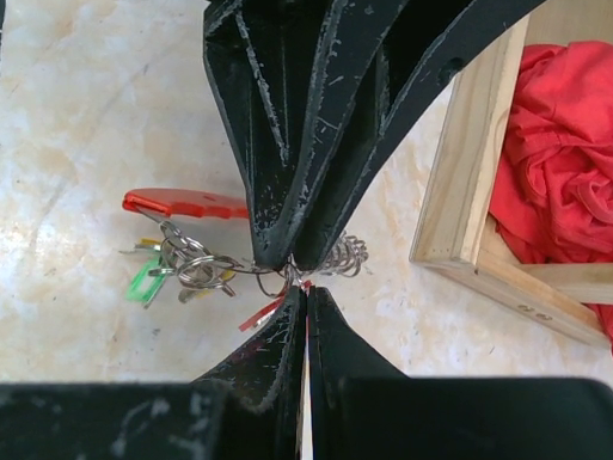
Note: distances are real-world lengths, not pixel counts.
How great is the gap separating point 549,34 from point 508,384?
525 mm

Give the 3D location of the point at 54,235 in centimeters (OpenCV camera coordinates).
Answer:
(-13.0, 0.3, 24.4)

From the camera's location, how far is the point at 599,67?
0.359 metres

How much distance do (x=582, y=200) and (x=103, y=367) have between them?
13.39 inches

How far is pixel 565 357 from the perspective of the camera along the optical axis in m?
0.435

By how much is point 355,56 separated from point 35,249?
7.98 inches

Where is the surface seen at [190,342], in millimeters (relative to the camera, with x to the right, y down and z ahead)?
(-67, 65, 272)

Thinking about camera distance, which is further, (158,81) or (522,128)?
(522,128)

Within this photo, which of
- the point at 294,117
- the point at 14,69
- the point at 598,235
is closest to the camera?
the point at 294,117

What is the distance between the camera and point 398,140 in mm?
143

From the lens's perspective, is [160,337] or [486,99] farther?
[486,99]

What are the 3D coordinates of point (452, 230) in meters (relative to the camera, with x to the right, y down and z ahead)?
(0.103, 0.000, 0.326)

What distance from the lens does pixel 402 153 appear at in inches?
14.16

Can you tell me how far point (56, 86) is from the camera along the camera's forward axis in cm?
25.1

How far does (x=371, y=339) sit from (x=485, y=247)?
135 millimetres

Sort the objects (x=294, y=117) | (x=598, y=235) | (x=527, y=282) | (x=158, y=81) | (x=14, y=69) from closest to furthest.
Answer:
(x=294, y=117) < (x=14, y=69) < (x=158, y=81) < (x=527, y=282) < (x=598, y=235)

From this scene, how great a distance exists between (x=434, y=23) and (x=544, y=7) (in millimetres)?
433

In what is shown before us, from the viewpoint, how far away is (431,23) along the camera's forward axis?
0.390ft

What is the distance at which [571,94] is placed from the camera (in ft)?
1.152

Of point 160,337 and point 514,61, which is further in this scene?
point 514,61

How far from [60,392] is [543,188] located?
1.267ft

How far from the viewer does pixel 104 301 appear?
0.829 feet

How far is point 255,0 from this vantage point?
0.427 feet
